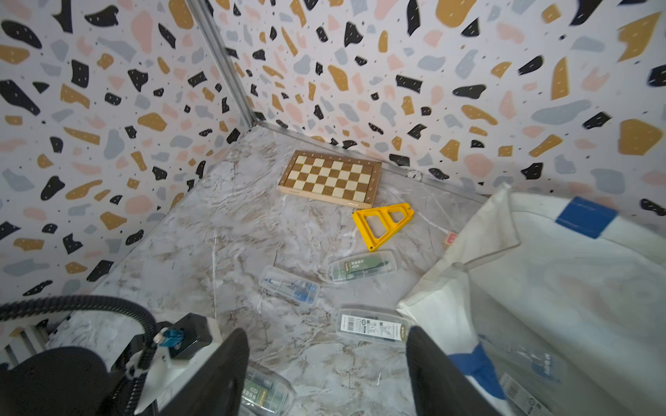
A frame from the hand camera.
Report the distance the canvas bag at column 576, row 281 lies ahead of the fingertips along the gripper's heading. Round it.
17 cm
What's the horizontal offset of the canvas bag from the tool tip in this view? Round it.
32 cm right
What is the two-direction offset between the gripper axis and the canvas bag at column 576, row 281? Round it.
32 cm right, 13 cm down
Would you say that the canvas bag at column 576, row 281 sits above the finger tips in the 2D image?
yes
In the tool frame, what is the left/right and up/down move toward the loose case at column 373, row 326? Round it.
8 cm right, 26 cm down
